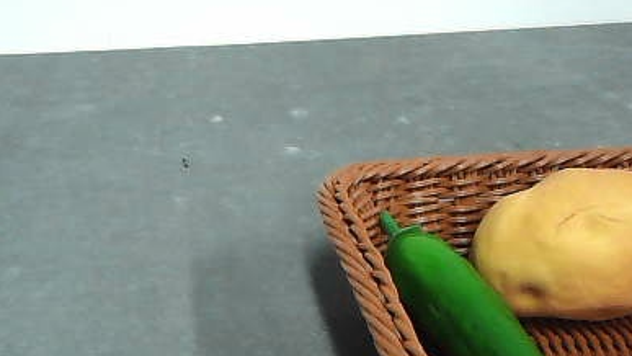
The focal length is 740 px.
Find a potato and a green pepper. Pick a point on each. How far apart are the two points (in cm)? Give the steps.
Potato: at (585, 244), depth: about 29.6 cm
Green pepper: at (458, 312), depth: about 29.4 cm
Gap in the image plane: about 5.8 cm
Depth gap = 29.6 - 29.4 = 0.2 cm
Straight-line distance = sqrt(gap in the image plane^2 + depth gap^2) = sqrt(5.8^2 + 0.2^2) = 5.8 cm
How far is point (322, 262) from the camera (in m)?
0.401
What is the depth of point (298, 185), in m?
0.480
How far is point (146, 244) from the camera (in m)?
0.420
